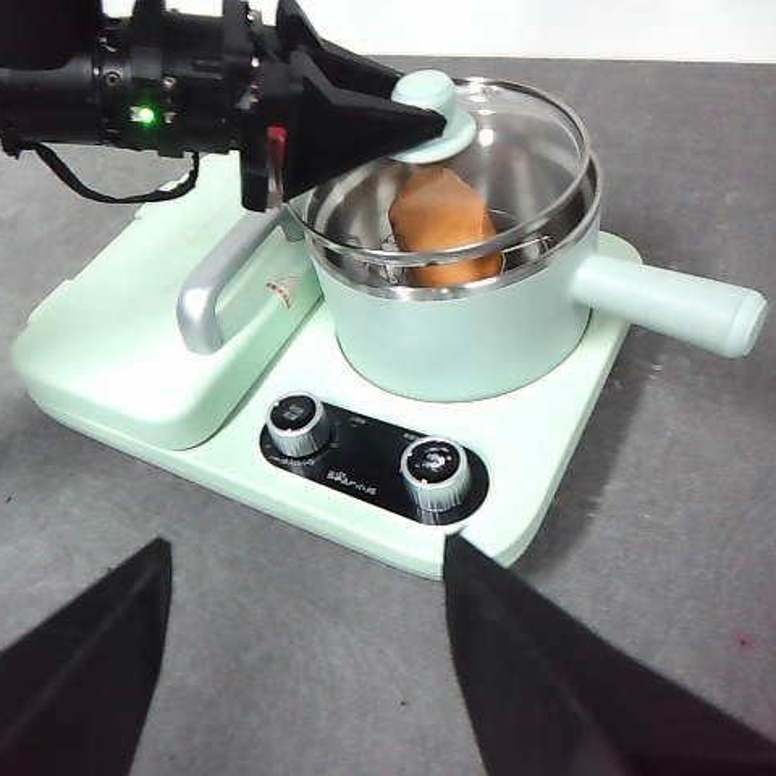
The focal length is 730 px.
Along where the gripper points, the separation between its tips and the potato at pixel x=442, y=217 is 28.3 centimeters.
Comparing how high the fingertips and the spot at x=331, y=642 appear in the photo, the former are higher.
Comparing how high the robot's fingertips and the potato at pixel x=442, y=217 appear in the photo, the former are lower.
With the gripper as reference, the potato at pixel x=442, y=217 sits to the right.
